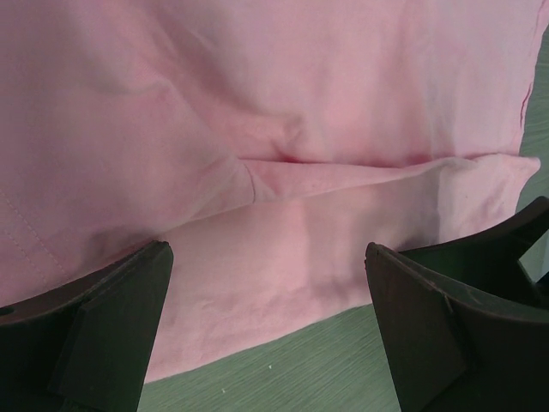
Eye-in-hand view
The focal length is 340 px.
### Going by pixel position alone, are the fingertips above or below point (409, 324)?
Above.

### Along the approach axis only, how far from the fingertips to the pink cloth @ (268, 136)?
6.3 cm.

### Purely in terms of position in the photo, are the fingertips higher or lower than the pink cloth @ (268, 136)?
Lower.

